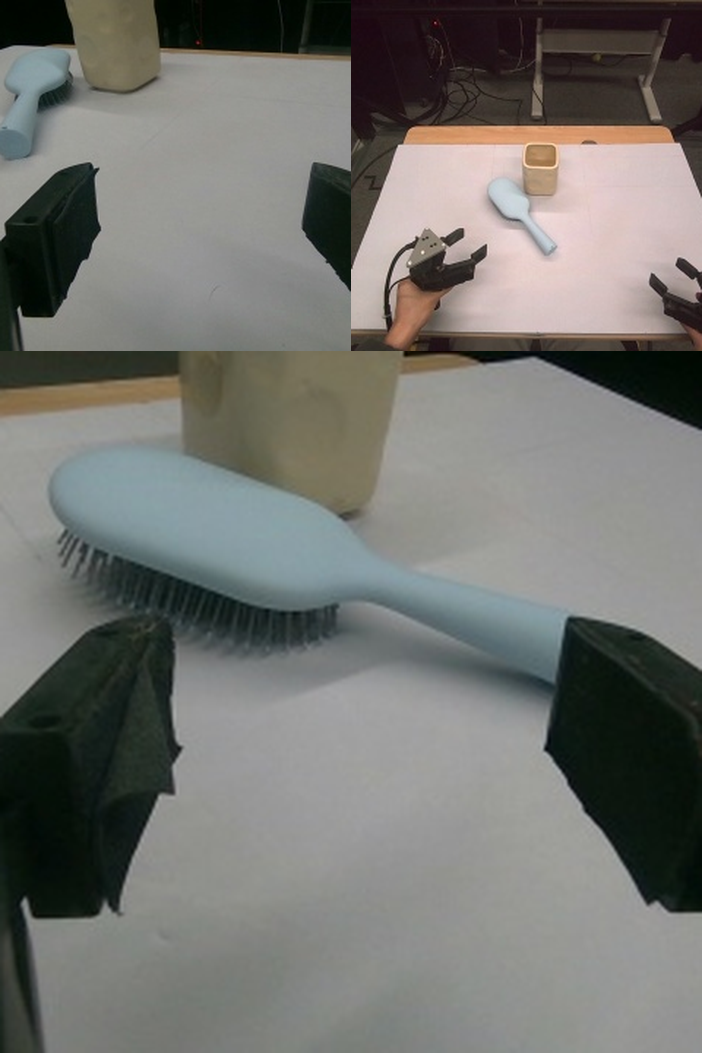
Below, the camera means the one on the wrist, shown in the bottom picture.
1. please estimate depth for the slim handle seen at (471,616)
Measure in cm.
23.1 centimeters
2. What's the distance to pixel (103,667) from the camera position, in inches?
3.5 inches
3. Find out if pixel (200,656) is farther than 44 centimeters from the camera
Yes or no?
no
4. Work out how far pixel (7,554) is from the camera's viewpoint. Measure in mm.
260 millimeters
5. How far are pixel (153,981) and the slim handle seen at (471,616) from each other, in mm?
157 millimeters
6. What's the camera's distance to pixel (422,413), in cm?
46.6 centimeters
